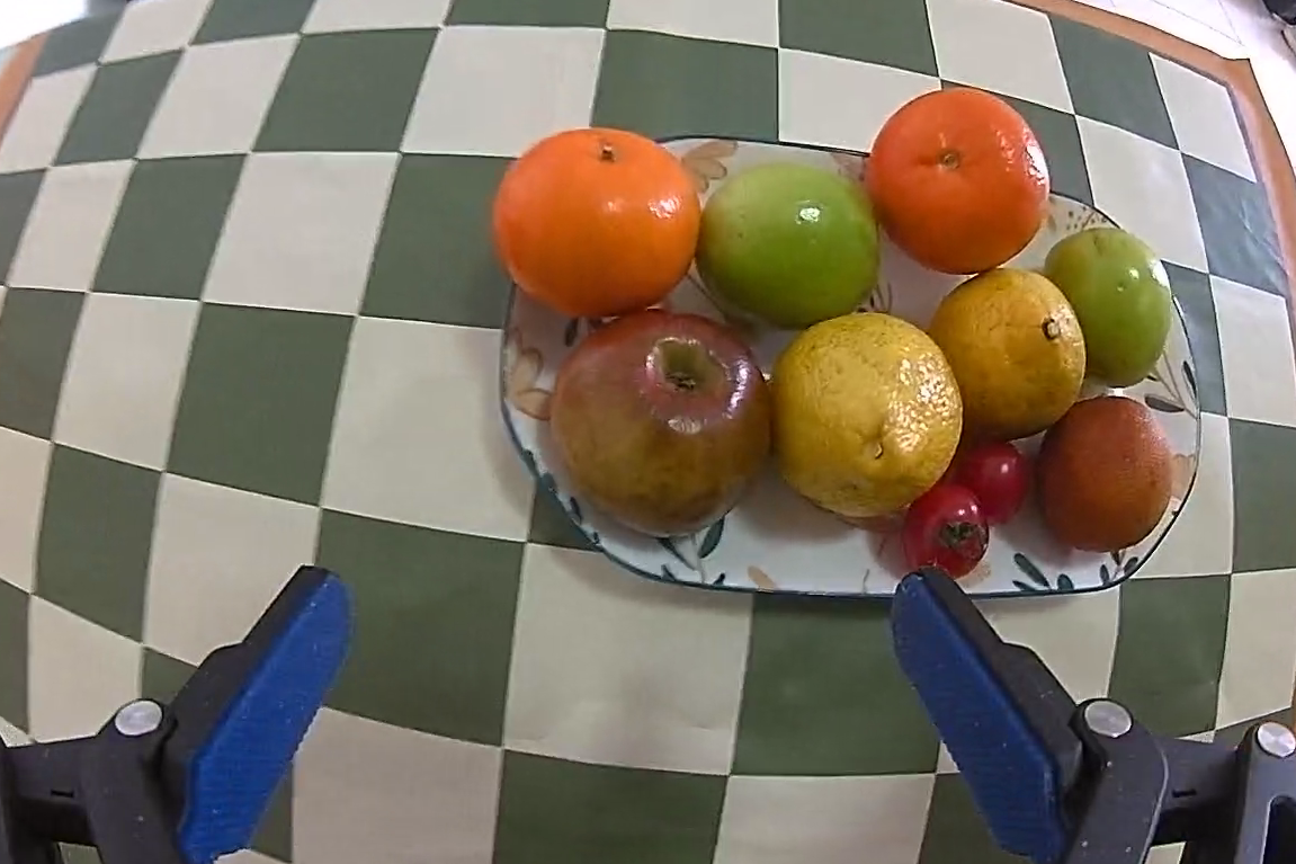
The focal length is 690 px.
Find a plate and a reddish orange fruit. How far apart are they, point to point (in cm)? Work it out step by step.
Plate: at (770, 541), depth ≈ 21.6 cm
Reddish orange fruit: at (596, 215), depth ≈ 18.6 cm
Difference across the image ≈ 11.3 cm
Depth difference = 21.6 - 18.6 = 3.0 cm
Distance = √(difference across the image² + depth difference²) = √(11.3² + 3.0²) = 11.7 cm
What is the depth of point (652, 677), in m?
0.221
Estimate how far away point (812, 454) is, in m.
0.184
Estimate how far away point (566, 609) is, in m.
0.227
